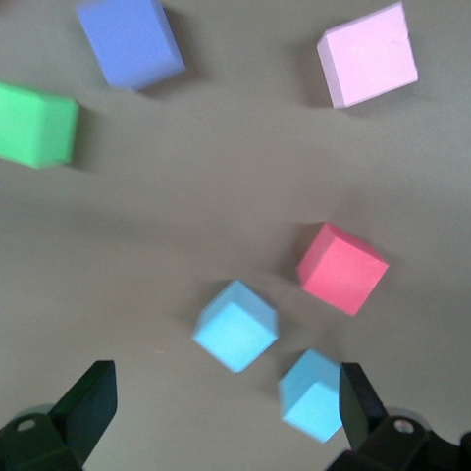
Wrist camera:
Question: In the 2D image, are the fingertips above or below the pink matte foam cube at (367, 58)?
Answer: Below

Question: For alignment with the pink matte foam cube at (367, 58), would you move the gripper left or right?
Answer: Right

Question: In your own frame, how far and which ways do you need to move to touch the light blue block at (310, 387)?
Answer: Right: 7.2 cm, down: 11.3 cm, forward: 22.5 cm

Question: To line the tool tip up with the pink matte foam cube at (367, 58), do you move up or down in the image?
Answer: Up

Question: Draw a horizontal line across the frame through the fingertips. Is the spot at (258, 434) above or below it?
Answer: Below

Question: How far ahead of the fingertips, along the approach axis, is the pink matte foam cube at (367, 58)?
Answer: 16.0 cm

